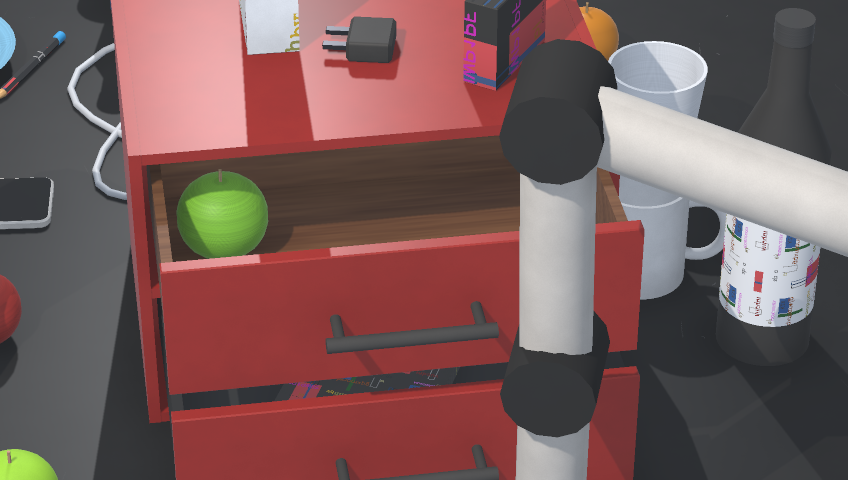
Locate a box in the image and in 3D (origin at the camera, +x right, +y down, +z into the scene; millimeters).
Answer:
[500, 38], at (57, -150, 1834)

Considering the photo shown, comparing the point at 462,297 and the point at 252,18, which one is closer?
the point at 462,297

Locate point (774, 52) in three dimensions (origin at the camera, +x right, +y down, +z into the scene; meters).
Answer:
(0.263, -0.141, 1.856)

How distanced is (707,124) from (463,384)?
341 millimetres

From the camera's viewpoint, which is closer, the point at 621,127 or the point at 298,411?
the point at 621,127

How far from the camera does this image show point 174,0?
1.965m

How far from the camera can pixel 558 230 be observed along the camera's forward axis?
157.1 cm

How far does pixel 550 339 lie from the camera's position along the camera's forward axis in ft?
5.321

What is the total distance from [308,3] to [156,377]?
12.61 inches

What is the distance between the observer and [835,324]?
2.033 metres

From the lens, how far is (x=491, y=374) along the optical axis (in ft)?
6.427

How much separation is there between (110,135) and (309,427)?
57.1 cm

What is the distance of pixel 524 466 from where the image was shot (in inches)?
66.83

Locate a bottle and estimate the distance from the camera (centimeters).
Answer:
(757, 254), 192.8 centimeters

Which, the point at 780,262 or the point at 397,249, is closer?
the point at 397,249

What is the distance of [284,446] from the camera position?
5.823 ft

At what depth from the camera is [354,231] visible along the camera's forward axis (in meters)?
1.910

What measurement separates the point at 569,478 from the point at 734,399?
30.0 cm

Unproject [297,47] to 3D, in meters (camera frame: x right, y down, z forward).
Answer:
(-0.097, -0.148, 1.899)
